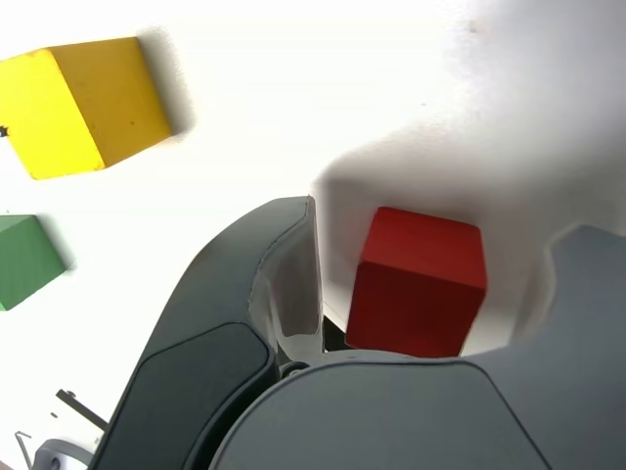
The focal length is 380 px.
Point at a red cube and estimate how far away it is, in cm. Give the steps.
Position in the image: (416, 282)
Endpoints: (356, 274), (484, 297)
Size in pixels = √((484 - 356)² + (297 - 274)²) = 130 px
Real size ≈ 3.9 cm
Depth = focal length · real size / size in pixels = 380 · 3.9 / 130 = 11.4 cm
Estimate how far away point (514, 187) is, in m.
0.14
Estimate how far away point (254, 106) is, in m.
0.15
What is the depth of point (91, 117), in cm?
12.8
